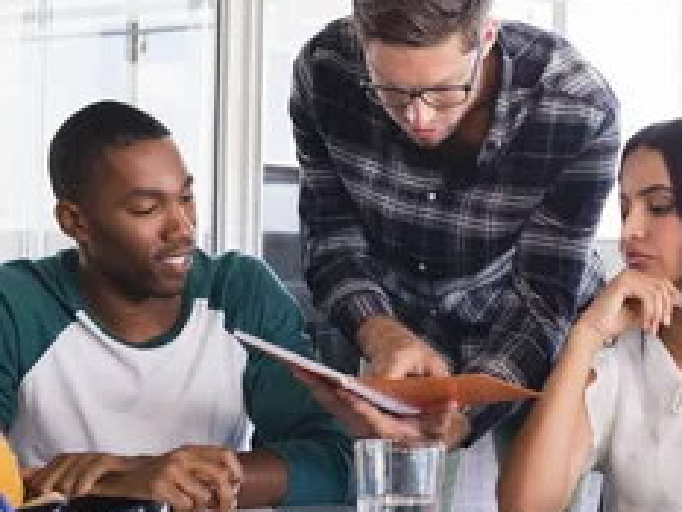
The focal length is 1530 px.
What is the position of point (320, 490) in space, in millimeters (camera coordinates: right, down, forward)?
(-25, 300, 1997)

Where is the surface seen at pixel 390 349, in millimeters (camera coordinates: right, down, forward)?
(68, 127, 2092)

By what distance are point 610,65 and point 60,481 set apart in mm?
2214

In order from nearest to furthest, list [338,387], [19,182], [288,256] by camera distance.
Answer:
1. [338,387]
2. [19,182]
3. [288,256]

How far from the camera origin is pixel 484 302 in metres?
2.46

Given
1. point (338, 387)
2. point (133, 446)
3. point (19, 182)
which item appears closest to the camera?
point (338, 387)

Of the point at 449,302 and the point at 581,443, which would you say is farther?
the point at 449,302

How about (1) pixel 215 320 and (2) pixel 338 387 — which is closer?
(2) pixel 338 387

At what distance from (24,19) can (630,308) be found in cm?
194

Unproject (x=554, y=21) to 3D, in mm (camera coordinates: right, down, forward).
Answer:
(541, -594, 3835)

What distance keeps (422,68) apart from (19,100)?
1679mm

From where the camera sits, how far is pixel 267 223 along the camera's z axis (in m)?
4.14

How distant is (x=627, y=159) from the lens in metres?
2.16

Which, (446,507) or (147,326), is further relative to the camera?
(147,326)

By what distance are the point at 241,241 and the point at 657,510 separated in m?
2.30

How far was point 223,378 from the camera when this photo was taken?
2.24 m

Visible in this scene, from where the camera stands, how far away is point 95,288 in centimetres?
225

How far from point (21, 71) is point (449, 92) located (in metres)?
1.67

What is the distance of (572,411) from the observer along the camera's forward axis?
6.39 feet

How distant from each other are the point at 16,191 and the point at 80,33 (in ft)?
1.49

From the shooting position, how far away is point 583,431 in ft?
6.51

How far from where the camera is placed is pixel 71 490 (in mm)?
1823

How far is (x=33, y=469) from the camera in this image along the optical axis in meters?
2.00
